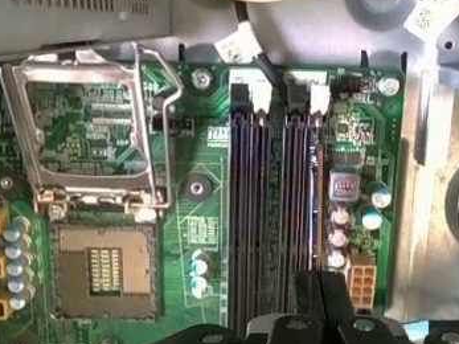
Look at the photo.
How far does the camera sit from the open processor socket seen at (98, 278)? Use cm. Number only. 21.4
Could a parallel gripper set to 7.4 cm close around the open processor socket seen at (98, 278)? yes
